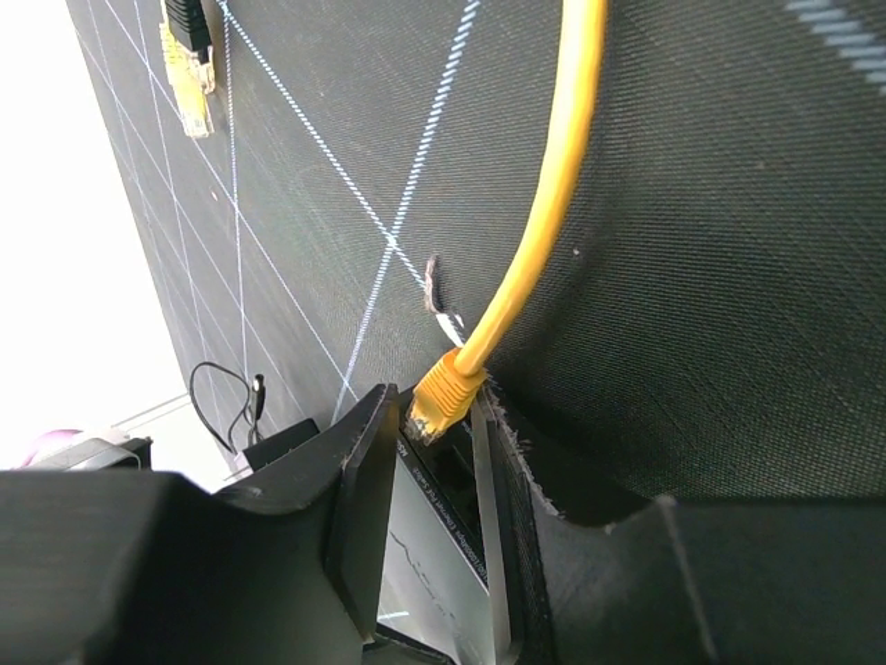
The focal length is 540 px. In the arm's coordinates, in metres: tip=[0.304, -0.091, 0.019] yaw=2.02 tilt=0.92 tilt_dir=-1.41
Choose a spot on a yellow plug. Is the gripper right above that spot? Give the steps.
Yellow plug: at (446, 392)
Going straight down, the gripper lands at: (434, 397)
Offset right in the image ≈ 0.008 m
Offset up in the image ≈ 0.010 m
Image right, in the arm's axes = (cos(yaw), sin(yaw)) = (cos(2.02), sin(2.02)) = (-0.434, 0.901)
Image up, in the arm's axes = (-sin(yaw), cos(yaw)) = (-0.901, -0.434)
Move = offset right * image right + offset up * image up = 0.008 * (-0.434, 0.901) + 0.010 * (-0.901, -0.434) = (-0.012, 0.003) m
Target = tip + move = (0.304, -0.091) + (-0.012, 0.003) = (0.292, -0.088) m
Length of the move = sqrt((-0.012)^2 + 0.003^2) = 0.012 m
Lined up (within 0.02 m)? 0.012 < 0.02, so yes
